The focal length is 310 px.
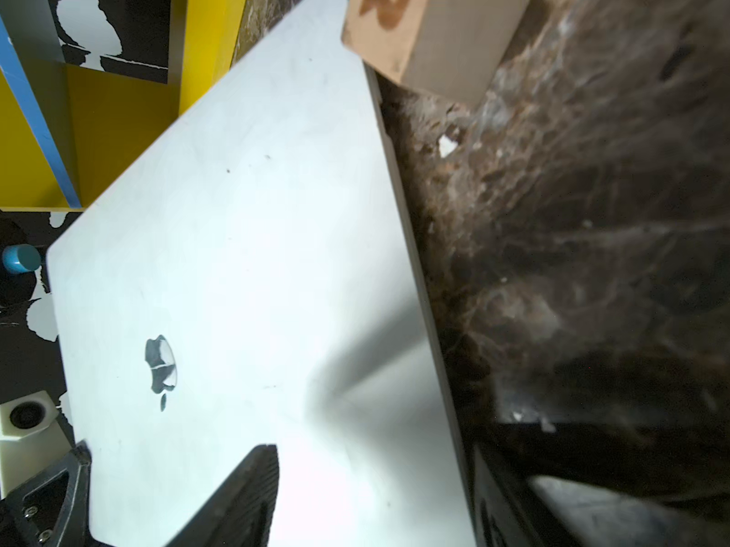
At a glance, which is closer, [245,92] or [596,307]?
[596,307]

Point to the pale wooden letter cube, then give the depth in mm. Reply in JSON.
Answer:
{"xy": [432, 43], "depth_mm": 67}

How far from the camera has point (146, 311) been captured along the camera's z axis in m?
0.169

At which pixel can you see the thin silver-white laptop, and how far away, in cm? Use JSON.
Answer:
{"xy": [242, 260], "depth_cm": 12.9}

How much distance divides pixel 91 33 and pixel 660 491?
2.493ft

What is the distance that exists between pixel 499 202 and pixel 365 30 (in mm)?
52

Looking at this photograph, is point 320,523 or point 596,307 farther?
point 320,523

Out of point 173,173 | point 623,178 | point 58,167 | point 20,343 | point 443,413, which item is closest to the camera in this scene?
point 623,178

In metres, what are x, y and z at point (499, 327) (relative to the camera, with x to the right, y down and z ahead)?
(0.038, 0.014, 0.086)

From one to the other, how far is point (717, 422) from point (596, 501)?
3.1 centimetres

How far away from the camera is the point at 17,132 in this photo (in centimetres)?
38.6

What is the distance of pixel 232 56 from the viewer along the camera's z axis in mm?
255

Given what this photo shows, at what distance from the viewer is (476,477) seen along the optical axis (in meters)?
0.085

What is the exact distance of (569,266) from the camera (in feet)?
0.231

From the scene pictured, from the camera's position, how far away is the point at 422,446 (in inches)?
3.61

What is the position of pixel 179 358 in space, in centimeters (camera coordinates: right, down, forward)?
(-9.4, 4.1, 15.6)

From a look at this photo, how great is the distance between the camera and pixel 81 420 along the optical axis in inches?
8.40

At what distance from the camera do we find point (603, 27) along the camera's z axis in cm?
6.2
